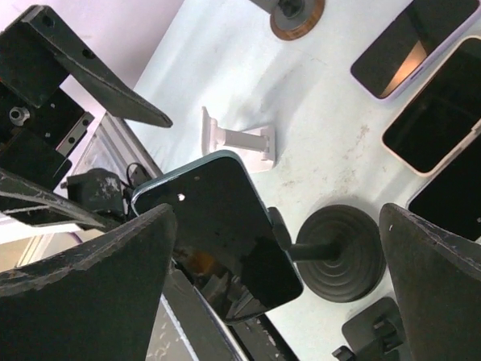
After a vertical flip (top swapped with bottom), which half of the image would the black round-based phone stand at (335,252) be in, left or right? right
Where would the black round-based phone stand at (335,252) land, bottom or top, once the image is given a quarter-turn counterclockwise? top
